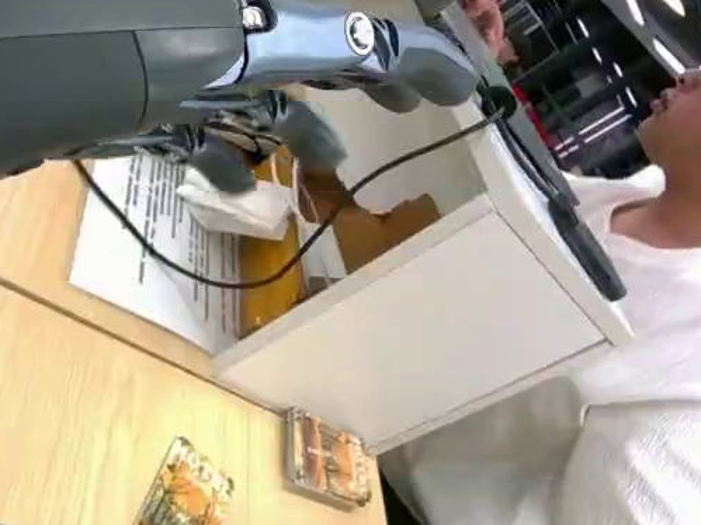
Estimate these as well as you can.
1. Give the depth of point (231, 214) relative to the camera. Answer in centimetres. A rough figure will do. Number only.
50
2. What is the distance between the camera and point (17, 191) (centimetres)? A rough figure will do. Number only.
36
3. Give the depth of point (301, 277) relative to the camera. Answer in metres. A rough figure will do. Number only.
0.49
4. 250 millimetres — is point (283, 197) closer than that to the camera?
no
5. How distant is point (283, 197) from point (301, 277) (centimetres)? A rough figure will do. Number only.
8
